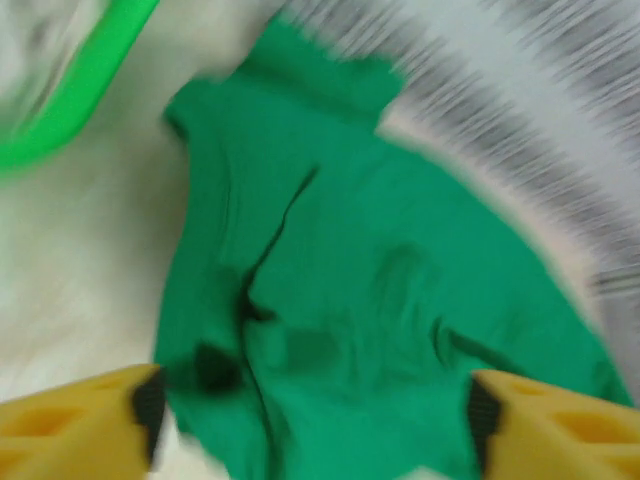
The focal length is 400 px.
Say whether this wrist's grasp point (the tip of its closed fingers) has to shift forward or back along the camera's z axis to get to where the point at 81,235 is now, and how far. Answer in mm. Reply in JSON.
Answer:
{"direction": "forward", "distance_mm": 158}

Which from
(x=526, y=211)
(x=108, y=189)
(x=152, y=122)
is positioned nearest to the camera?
(x=108, y=189)

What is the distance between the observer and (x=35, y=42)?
0.755 feet

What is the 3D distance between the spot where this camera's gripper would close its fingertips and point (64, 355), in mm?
202

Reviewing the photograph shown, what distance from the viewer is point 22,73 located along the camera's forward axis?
22.6 cm

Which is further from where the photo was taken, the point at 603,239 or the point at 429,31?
the point at 603,239

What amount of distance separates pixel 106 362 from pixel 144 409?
18.1cm

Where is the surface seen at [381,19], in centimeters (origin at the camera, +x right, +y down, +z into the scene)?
(6.7, -21.9, 38.2)

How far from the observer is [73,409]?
0.07 m

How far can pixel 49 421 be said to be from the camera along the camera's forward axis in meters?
0.07

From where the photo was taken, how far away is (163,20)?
33.4cm

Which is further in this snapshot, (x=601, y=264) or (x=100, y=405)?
(x=601, y=264)

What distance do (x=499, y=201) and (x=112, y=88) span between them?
515 millimetres

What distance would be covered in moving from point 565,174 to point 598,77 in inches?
6.19

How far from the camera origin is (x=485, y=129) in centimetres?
48.2

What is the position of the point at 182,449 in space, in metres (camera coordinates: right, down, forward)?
(-0.084, 0.132, 0.249)

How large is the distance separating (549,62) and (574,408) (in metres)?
0.43

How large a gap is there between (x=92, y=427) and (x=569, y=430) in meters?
0.08

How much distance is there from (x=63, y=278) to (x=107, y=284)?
0.082 ft

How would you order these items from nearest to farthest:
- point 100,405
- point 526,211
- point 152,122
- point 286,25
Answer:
point 100,405 < point 152,122 < point 286,25 < point 526,211

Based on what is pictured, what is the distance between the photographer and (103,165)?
27.2 centimetres

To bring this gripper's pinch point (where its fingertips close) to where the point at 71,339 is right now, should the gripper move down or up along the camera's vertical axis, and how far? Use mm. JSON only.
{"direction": "down", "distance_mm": 23}

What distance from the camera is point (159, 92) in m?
0.31

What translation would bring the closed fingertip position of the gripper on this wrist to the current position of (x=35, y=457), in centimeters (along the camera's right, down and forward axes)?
(-4.1, -0.3, -3.8)

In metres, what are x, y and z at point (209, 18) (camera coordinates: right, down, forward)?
(-0.097, -0.210, 0.364)

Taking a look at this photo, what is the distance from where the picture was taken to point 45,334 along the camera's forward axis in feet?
0.74

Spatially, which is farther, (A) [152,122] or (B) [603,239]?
(B) [603,239]
